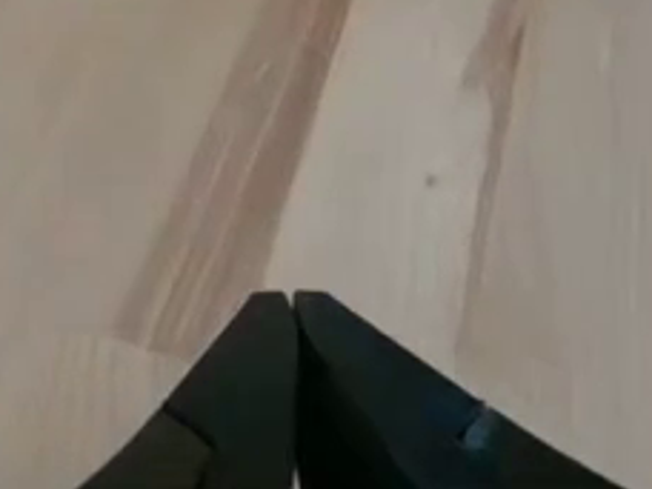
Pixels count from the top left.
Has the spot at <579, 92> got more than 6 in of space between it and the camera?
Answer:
Yes
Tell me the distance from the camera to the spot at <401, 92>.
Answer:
Around 9.4 in
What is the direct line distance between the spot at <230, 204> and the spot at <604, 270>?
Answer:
Around 3.4 in
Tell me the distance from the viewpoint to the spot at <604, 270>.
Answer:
Around 8.8 in
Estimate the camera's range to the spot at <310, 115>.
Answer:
Around 9.0 in
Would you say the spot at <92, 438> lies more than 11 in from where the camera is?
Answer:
No
